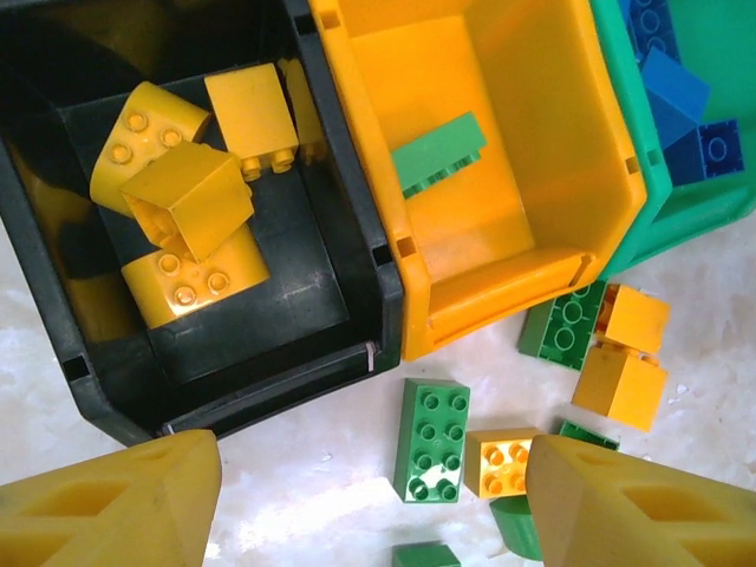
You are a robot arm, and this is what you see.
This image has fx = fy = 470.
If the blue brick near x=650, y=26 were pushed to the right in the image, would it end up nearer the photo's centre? No
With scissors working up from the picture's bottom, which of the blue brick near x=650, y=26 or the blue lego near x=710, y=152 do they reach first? The blue lego
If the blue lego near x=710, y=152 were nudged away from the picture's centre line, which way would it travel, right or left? Right
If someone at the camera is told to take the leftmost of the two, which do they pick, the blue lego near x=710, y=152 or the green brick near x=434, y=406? The green brick
